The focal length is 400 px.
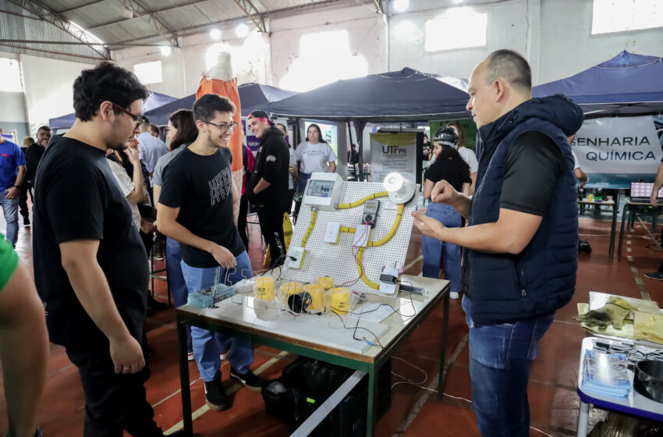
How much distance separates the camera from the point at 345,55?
1143 centimetres

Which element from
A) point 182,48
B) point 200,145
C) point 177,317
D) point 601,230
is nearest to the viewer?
point 177,317

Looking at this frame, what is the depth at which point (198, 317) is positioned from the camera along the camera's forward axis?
1.64 metres

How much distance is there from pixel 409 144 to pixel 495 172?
5207 millimetres

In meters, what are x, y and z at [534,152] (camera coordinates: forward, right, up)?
(1.13, 0.57, 0.18)

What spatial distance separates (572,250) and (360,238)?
0.91m

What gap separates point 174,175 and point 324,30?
11022 mm

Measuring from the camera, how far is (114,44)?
15820 millimetres

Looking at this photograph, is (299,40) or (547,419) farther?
(299,40)

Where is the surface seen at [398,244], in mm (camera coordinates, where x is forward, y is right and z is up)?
(1865, 308, -120)

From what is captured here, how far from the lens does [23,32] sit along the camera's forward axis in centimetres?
1459

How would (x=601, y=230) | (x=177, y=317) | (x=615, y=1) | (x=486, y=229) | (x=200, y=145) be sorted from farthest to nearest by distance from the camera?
1. (x=615, y=1)
2. (x=601, y=230)
3. (x=200, y=145)
4. (x=177, y=317)
5. (x=486, y=229)

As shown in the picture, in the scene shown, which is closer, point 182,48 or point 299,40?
point 299,40

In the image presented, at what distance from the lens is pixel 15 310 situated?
644mm

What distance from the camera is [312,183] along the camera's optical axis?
214cm

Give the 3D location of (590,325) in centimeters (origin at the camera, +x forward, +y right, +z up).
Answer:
(160, 102, -42)

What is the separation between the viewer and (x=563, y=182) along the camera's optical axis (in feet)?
3.99

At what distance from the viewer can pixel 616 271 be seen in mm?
4559

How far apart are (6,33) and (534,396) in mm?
18685

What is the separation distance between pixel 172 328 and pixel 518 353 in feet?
9.04

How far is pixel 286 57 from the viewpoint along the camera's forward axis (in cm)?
1237

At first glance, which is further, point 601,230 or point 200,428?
point 601,230

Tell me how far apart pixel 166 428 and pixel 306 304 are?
3.64ft
